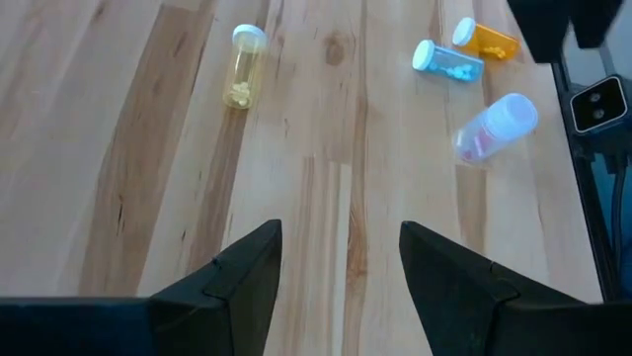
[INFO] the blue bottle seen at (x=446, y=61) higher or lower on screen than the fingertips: higher
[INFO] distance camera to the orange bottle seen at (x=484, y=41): 321 mm
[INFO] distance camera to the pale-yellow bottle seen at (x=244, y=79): 259 mm
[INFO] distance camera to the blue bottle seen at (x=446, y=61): 297 mm
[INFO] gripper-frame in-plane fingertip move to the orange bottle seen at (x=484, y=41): right 157 mm, up 79 mm
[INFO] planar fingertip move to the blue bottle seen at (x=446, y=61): right 109 mm, up 58 mm
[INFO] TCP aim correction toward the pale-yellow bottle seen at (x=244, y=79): left 71 mm, up 44 mm
